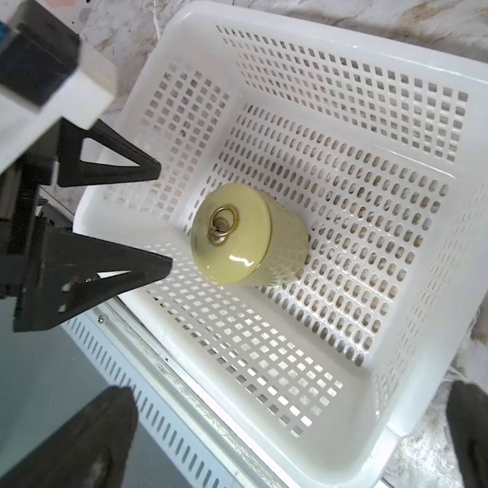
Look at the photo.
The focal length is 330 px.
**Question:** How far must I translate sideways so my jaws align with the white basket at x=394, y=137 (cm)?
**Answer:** 9.1 cm right

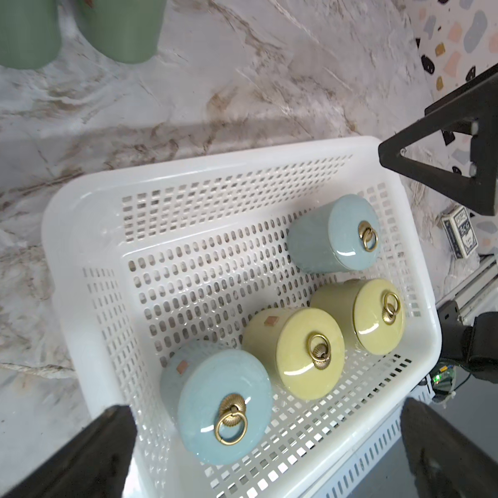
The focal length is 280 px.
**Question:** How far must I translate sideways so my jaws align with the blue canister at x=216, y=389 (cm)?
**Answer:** 3.9 cm left

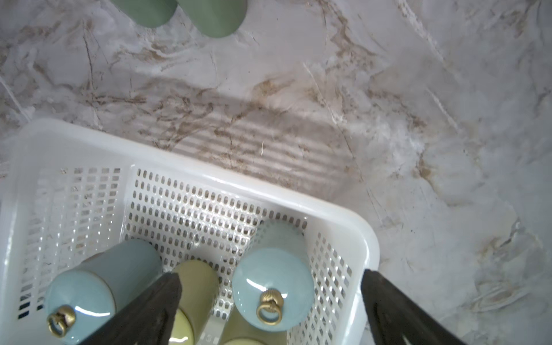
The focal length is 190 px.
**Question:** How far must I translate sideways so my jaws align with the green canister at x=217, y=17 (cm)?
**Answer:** 6.5 cm left

